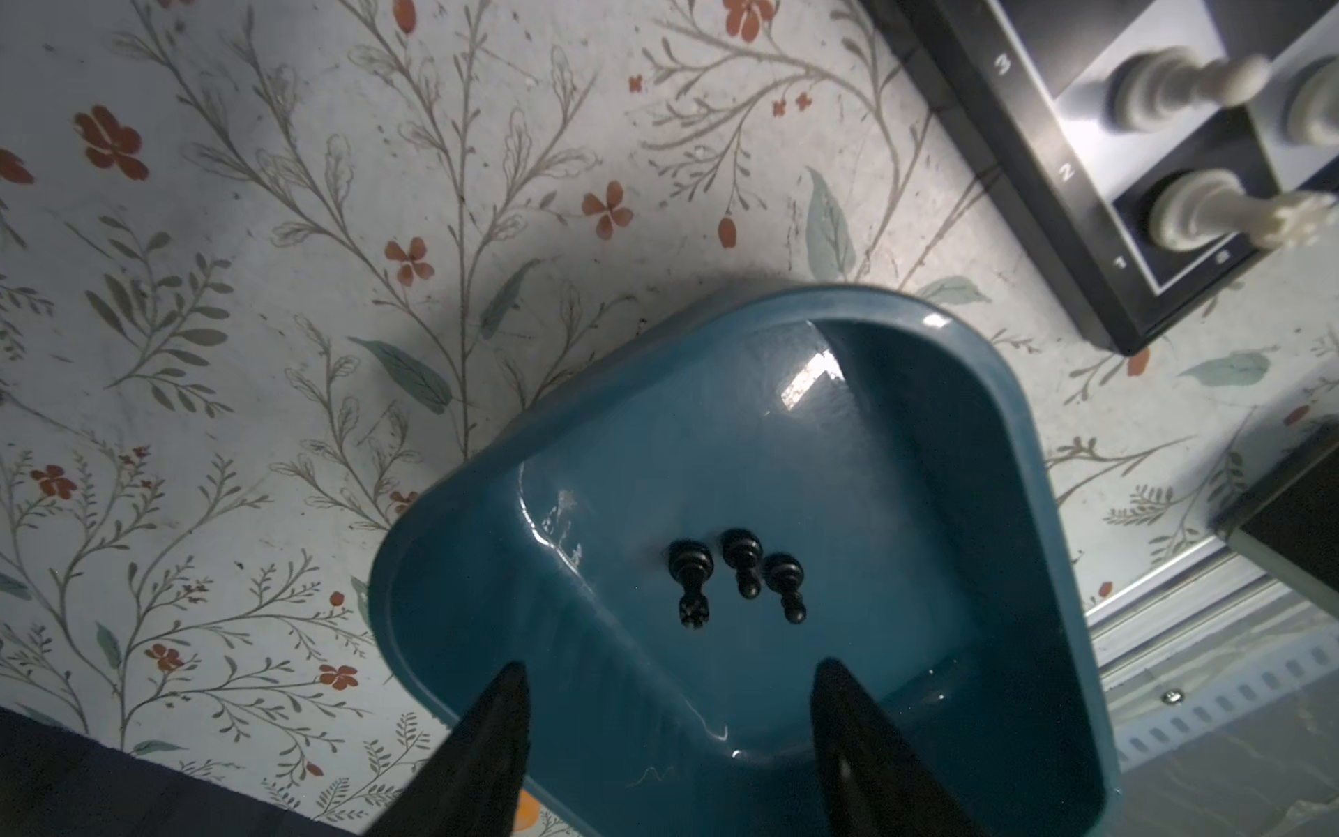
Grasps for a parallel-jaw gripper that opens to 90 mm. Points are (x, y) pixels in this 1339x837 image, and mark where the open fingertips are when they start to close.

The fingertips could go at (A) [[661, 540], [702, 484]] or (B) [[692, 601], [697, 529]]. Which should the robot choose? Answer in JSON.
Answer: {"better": "B", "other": "misses"}

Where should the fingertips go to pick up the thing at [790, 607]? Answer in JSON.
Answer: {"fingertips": [[732, 596], [745, 522]]}

